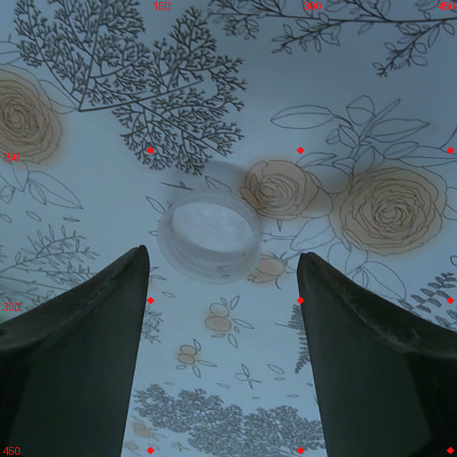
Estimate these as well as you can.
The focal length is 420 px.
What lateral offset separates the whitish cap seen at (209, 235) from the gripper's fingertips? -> 0.6 cm to the left
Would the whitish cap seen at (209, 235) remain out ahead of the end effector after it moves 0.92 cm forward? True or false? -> true
